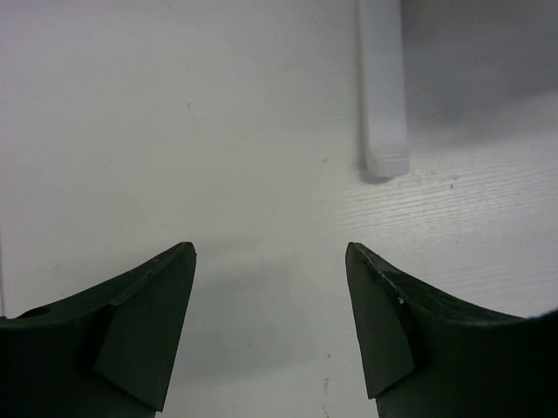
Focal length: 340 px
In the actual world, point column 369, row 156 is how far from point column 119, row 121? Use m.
0.213 m
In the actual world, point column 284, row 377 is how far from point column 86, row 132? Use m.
0.264 m
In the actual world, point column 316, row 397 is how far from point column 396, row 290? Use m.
0.208 m
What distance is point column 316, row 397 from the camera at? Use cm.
25.8 cm
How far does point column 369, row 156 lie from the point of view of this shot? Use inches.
10.0 in
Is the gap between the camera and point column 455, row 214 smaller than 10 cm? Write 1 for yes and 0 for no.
0
